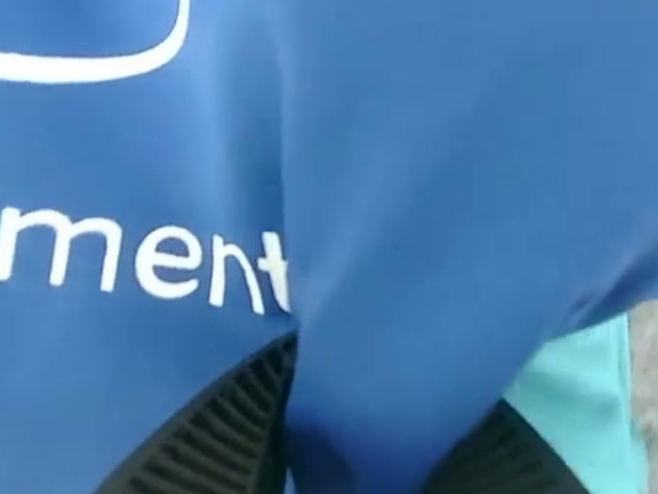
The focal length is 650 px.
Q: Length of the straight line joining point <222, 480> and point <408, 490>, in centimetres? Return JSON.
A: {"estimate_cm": 2.9}
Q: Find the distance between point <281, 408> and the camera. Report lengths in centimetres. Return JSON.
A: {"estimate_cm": 11.1}
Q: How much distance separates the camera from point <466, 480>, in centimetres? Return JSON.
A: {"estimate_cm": 9.0}
